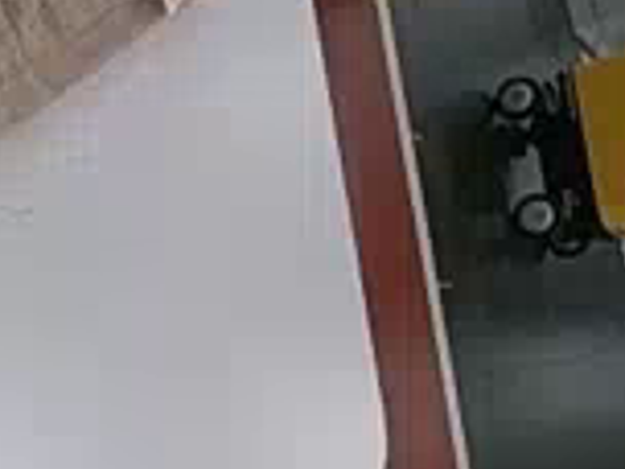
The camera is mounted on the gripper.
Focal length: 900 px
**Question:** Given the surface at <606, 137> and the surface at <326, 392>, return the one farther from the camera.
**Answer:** the surface at <606, 137>

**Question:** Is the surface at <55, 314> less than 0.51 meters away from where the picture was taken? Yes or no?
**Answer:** yes

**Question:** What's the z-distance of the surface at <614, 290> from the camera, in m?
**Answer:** 5.81 meters

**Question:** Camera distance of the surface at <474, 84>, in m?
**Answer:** 4.12 meters

